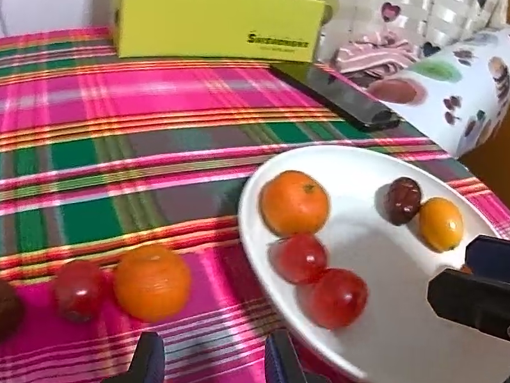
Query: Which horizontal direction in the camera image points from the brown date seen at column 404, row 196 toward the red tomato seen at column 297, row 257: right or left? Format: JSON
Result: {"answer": "left"}
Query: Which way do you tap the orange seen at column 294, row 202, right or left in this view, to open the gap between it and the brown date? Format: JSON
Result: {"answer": "left"}
